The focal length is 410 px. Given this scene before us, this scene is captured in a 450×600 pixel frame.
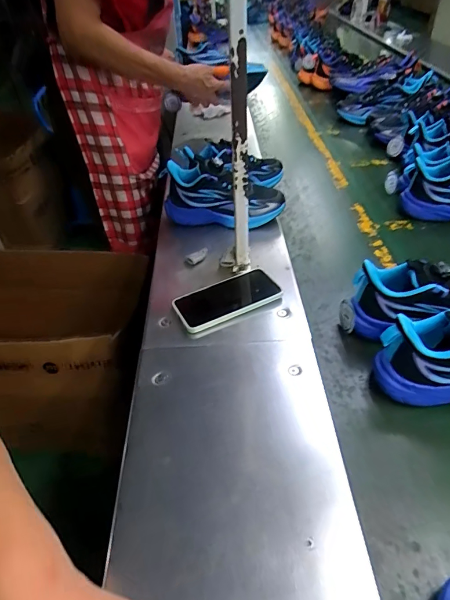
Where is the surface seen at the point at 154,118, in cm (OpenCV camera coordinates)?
(-18.0, -46.4, 103.7)

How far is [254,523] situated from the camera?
38.7cm

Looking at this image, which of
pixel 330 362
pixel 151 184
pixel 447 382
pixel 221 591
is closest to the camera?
pixel 221 591

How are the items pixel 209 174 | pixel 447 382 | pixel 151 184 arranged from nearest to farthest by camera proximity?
pixel 447 382, pixel 209 174, pixel 151 184

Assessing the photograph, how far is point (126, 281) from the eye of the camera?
1174mm

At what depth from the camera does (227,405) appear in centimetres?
48.2

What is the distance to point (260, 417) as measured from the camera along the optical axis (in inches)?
18.46

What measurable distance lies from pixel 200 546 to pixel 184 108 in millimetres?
1143

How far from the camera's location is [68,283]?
1.198m

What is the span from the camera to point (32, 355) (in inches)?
34.14

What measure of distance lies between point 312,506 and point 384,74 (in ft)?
4.345

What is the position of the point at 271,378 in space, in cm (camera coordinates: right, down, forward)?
(5.9, 9.9, 51.4)

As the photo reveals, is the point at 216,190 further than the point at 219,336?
Yes

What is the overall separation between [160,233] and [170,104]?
1.511 feet

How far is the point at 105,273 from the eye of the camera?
116.4 centimetres

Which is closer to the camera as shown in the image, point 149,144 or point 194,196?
point 194,196

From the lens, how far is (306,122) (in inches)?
48.17

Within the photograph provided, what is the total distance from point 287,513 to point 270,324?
257 mm

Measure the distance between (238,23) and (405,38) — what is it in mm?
2022

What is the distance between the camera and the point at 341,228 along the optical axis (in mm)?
809

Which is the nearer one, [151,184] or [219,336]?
[219,336]

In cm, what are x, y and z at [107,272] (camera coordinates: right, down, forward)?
(-33.7, -7.9, 116.1)

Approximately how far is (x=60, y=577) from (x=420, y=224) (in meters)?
0.821
